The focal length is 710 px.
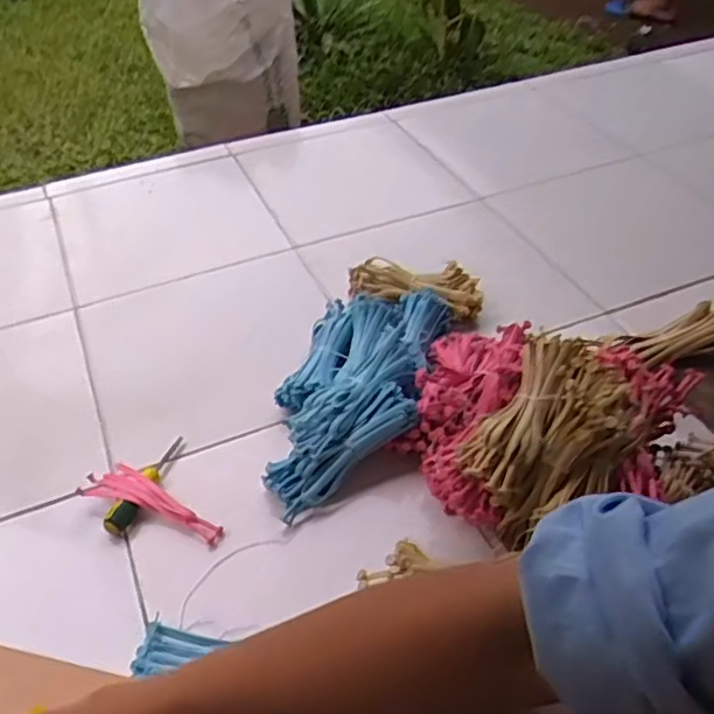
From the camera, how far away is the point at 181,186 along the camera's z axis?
1.41 meters

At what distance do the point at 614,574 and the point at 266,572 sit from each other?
620mm

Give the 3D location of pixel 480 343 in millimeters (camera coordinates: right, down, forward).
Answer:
(170, -19, 976)

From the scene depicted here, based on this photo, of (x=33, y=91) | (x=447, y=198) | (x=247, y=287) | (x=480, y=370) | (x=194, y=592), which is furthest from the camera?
(x=33, y=91)

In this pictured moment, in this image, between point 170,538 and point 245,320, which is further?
point 245,320

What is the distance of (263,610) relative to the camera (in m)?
0.79

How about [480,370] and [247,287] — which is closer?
[480,370]

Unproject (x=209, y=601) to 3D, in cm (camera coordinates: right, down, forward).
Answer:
(-16.5, 27.3, 78.6)

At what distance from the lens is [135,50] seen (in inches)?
91.58

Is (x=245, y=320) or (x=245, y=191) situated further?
(x=245, y=191)

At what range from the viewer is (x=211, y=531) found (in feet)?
2.76

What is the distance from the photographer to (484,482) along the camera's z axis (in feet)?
2.48

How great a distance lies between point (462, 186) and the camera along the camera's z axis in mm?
1674

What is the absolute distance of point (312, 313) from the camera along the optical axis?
121.4cm

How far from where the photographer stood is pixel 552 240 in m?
1.39

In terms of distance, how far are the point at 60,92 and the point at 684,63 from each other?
71.93 inches

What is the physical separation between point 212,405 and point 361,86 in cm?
123.7

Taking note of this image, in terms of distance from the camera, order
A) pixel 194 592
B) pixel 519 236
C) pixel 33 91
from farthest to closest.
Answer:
pixel 33 91, pixel 519 236, pixel 194 592

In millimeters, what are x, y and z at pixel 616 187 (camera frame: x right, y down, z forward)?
(492, -322, 1336)

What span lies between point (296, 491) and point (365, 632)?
55.3 cm

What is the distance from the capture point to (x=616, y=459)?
0.77 meters

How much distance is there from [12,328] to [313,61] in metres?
1.26

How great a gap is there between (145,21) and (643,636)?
1702 mm
